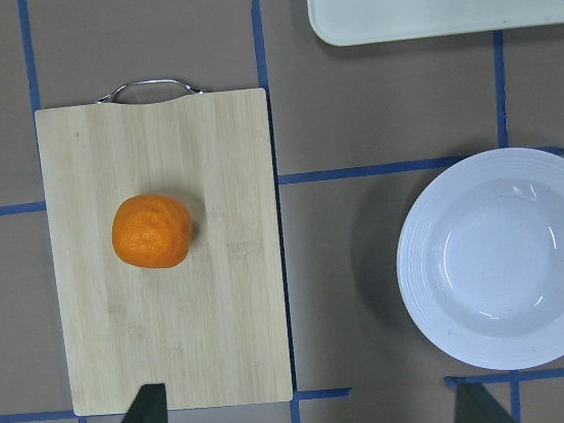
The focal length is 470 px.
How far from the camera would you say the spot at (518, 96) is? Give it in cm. 49.0 cm.
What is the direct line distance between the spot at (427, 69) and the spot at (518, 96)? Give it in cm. 9.7 cm.
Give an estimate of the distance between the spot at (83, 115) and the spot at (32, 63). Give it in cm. 7.7 cm.
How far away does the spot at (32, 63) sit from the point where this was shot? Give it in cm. 48.7 cm.
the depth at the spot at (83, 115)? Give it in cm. 48.4 cm.
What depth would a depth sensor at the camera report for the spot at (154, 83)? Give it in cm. 48.7 cm.
